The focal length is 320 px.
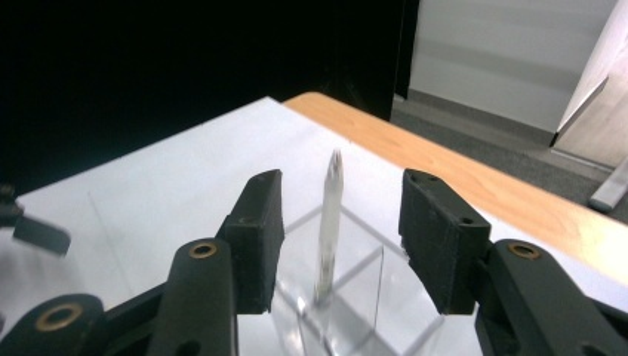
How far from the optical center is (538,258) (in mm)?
64

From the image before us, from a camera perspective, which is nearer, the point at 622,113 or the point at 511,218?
the point at 511,218

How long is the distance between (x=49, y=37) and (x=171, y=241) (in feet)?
2.334

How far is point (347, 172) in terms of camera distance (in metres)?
0.382

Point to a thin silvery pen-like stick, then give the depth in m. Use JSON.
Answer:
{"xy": [329, 223], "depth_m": 0.193}

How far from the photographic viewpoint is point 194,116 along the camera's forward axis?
104.8 cm

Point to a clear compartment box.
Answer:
[356, 295]

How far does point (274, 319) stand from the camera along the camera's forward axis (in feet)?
0.806

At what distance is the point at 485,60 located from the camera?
1.477 m

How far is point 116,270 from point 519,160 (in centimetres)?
156.1

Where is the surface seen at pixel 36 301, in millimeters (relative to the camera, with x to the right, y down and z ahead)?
(-236, 105, 273)

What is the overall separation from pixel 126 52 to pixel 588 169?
5.695ft

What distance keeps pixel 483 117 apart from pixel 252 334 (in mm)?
1696

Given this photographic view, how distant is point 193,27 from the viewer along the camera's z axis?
36.55 inches

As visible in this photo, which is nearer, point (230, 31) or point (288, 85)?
point (230, 31)

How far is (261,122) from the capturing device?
1.596 feet

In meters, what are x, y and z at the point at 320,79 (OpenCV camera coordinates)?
(0.035, -0.432, 1.405)

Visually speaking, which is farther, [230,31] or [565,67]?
[565,67]

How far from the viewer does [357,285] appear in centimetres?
26.4
